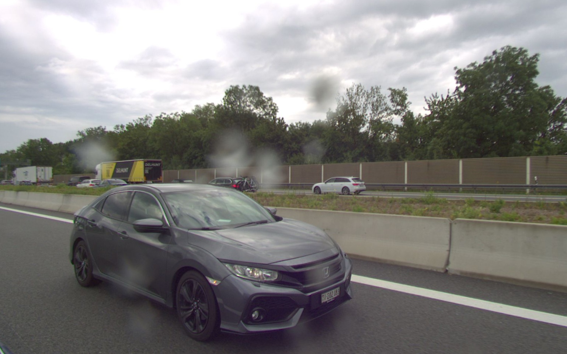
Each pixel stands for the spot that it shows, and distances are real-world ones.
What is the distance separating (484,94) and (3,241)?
35.2m

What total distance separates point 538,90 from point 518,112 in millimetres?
5544

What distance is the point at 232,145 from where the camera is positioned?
61.1 meters

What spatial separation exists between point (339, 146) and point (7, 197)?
109 ft

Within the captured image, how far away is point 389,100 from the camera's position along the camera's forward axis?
39539mm

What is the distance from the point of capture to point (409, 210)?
7.40 meters

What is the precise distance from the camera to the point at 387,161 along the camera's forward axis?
36473 mm

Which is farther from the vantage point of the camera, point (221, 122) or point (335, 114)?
point (221, 122)

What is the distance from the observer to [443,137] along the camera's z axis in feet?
118

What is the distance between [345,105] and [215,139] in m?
21.7

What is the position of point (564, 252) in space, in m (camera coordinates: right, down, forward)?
(3.64, 0.95, 4.65)

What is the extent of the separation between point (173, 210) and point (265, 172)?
40997mm

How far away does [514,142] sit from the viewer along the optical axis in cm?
3185

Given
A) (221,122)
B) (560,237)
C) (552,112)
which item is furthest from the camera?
(221,122)

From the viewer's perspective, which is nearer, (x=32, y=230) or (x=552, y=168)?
(x=32, y=230)

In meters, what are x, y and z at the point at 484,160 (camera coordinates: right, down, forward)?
(16.66, -1.37, 29.92)

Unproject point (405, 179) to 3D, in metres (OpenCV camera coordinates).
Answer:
(11.64, 0.19, 34.72)

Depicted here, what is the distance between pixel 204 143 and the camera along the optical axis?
6039cm

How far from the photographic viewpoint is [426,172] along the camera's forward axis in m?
33.2

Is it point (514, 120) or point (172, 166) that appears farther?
point (172, 166)

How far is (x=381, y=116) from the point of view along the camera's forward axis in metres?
45.8

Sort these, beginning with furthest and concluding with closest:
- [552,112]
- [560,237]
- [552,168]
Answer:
[552,112]
[552,168]
[560,237]

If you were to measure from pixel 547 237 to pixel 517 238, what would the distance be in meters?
0.35
